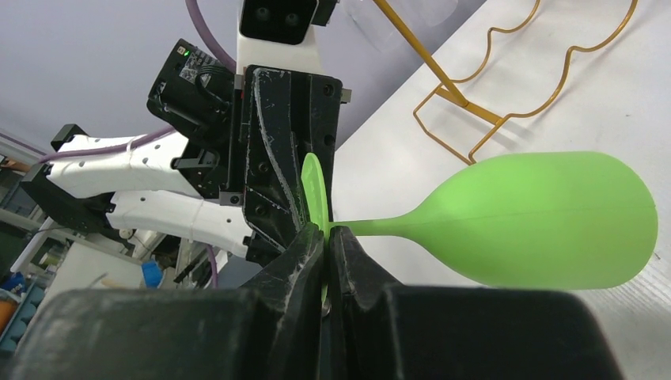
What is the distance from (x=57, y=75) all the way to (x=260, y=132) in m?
0.597

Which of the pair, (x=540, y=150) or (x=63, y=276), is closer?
(x=540, y=150)

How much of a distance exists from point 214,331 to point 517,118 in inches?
20.21

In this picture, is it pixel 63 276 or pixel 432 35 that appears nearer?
pixel 432 35

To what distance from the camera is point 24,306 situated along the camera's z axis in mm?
2043

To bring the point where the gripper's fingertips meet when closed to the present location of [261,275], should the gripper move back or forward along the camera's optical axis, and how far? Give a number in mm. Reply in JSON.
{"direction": "back", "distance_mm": 62}

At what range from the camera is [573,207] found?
0.163 metres

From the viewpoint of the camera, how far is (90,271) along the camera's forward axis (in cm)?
247.2

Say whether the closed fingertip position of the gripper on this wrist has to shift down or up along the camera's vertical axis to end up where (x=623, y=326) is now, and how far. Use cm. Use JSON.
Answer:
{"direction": "down", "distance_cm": 9.8}

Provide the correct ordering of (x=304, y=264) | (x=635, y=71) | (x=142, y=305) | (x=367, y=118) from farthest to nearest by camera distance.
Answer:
(x=367, y=118), (x=635, y=71), (x=304, y=264), (x=142, y=305)

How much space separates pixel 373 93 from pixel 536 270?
0.640m

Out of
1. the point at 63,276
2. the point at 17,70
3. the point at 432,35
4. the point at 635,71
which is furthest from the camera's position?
the point at 63,276

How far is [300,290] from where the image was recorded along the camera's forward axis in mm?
77

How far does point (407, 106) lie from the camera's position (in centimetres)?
64.8

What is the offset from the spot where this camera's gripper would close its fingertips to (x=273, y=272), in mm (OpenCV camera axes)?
(-13, 3, -62)

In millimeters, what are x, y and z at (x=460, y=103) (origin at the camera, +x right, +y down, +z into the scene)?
(178, -119, 476)

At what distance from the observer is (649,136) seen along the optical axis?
13.34 inches

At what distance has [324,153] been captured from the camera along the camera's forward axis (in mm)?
213

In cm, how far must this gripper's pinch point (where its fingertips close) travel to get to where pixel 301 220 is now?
3.9

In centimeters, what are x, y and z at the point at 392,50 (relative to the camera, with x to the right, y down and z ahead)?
(12.5, -28.9, 71.0)

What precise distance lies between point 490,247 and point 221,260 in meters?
0.832

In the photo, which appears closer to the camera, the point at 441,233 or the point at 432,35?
the point at 441,233

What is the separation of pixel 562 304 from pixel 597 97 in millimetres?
477

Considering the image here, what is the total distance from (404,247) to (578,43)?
359 mm

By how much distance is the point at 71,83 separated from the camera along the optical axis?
0.601 m

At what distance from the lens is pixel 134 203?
0.461 m

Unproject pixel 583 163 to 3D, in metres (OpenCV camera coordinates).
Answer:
(0.131, -0.013, 0.176)
